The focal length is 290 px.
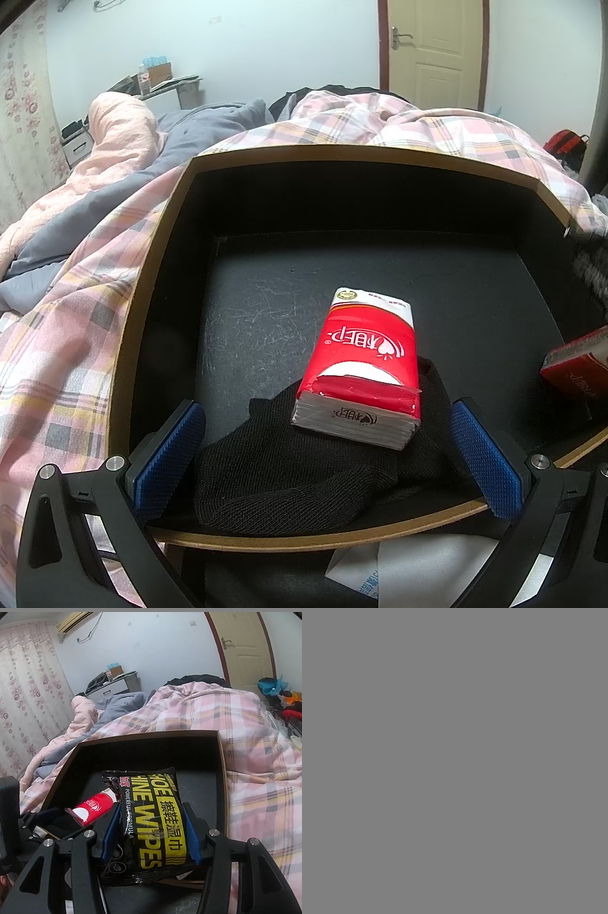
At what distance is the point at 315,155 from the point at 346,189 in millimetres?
39

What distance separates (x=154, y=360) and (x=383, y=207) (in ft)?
0.66

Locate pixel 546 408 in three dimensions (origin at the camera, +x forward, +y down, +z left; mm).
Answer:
(148, 77, -180)

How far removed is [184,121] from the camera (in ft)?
1.62

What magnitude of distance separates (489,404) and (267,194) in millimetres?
223

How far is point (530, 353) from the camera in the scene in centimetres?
17.4

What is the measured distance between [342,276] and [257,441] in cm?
14.1

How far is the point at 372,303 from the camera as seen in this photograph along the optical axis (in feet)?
0.52

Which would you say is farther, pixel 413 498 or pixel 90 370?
pixel 90 370

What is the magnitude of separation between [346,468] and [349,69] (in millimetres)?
2124

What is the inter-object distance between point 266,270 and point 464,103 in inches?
95.13

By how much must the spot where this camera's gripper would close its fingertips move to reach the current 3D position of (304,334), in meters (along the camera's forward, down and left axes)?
(0.059, -0.020, 0.010)

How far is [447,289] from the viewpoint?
0.21 meters

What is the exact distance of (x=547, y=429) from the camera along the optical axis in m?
0.14

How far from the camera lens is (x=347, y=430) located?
109mm

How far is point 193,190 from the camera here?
0.607 feet

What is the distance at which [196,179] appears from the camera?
0.19m

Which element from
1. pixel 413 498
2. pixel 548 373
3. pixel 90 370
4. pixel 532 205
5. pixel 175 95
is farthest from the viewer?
pixel 175 95

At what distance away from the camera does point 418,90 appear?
1540 millimetres

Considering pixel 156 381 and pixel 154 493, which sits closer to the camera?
pixel 154 493

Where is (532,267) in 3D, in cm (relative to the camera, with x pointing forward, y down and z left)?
(21.9, -4.0, -22.5)

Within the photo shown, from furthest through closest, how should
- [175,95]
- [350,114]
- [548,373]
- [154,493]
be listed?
1. [175,95]
2. [350,114]
3. [548,373]
4. [154,493]

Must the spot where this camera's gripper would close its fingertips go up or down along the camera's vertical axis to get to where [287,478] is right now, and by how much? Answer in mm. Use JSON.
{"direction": "down", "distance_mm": 28}

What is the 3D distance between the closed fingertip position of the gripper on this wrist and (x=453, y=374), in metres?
0.10

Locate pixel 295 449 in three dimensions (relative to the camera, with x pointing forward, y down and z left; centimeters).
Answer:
(10.9, 6.0, 0.4)

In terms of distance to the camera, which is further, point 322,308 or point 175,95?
point 175,95

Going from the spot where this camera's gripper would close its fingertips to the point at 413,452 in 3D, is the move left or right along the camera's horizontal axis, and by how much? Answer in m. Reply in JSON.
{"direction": "right", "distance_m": 0.040}
